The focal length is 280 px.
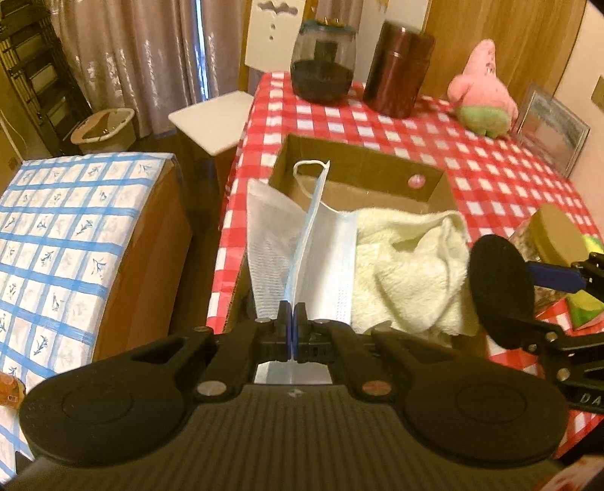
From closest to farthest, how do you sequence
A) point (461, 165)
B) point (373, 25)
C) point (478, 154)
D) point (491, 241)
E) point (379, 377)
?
point (379, 377)
point (491, 241)
point (461, 165)
point (478, 154)
point (373, 25)

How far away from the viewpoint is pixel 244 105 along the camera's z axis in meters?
1.105

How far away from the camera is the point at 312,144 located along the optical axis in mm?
331

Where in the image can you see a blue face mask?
[306,241]

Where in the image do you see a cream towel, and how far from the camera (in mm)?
(411,264), 186 mm

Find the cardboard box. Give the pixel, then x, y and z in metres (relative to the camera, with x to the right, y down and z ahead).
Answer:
[362, 169], at (0.087, -0.088, 0.347)

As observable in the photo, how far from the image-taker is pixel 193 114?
41.19 inches

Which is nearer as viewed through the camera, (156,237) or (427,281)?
(427,281)

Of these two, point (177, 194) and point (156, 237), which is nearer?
point (156, 237)

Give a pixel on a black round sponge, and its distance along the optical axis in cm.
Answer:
(499, 288), 14.6 cm

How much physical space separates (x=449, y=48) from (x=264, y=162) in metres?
0.553

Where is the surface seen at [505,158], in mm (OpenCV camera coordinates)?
(475, -182, 485)

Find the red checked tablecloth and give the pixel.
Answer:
(491, 178)

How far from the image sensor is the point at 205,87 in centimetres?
139.7

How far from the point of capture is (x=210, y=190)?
1.340 meters

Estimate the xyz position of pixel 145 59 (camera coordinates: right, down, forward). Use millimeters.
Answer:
(-852, -1027, 1202)

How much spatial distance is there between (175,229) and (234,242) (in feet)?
2.401

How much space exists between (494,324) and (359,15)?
4.745ft

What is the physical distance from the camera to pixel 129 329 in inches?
24.45

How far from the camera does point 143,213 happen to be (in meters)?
0.691

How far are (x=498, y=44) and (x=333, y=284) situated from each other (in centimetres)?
75.4

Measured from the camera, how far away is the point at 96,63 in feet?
3.814
